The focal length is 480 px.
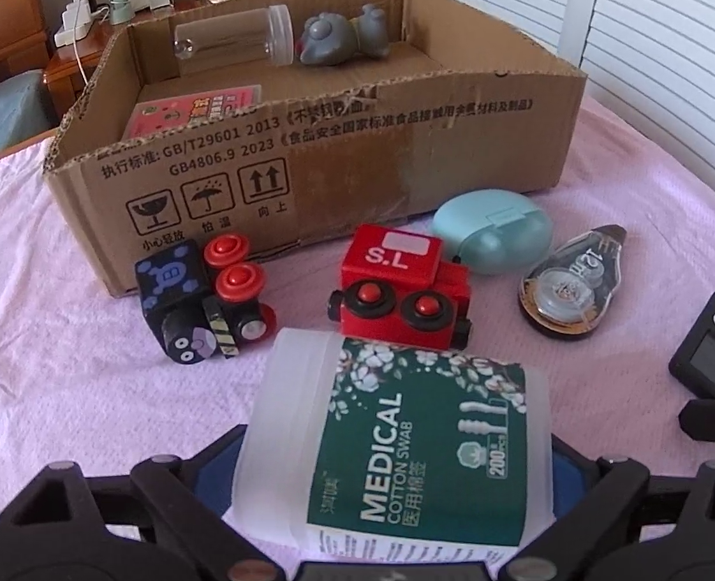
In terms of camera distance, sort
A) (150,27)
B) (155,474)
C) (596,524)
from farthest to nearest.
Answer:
(150,27)
(155,474)
(596,524)

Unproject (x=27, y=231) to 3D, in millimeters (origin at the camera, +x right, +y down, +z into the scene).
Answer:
(-212, -41, 250)

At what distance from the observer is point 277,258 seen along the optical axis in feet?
0.732

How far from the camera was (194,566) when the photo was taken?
61 millimetres

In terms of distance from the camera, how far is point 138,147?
0.159 metres

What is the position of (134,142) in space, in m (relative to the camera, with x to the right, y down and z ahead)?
(-0.084, -0.056, 0.159)

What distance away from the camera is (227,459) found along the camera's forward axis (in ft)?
0.371

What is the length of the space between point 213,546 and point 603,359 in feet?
0.569

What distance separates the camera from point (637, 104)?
1.631 ft

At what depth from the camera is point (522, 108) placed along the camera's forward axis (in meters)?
0.204

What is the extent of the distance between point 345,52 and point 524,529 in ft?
1.120

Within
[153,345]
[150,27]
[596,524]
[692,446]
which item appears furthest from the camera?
[150,27]

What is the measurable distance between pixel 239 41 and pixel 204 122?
0.213m

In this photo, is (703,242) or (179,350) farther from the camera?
(703,242)

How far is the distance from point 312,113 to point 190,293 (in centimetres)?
8.3

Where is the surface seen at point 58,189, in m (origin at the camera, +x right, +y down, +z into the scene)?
(-0.117, -0.041, 0.156)

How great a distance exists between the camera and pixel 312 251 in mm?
227

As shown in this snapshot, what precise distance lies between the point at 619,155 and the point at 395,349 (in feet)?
0.871

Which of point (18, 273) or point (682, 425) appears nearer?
point (682, 425)

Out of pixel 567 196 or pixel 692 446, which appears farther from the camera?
pixel 567 196

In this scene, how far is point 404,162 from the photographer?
209 mm

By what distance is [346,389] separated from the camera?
124 mm

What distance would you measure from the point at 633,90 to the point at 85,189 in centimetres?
60.5
